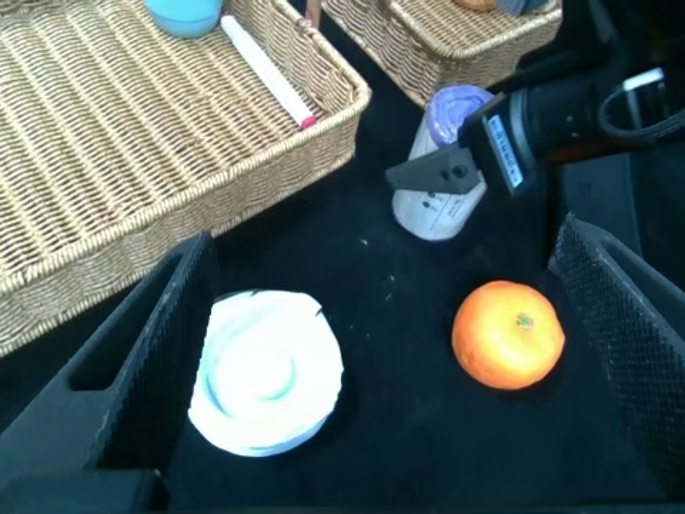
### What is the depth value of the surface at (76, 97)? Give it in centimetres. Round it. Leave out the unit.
39

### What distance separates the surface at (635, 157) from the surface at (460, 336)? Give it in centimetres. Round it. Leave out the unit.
31

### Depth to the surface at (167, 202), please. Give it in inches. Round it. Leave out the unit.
12

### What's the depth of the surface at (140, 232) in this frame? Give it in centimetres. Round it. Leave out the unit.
30

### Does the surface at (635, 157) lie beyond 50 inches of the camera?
Nope

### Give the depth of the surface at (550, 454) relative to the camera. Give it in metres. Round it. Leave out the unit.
0.32

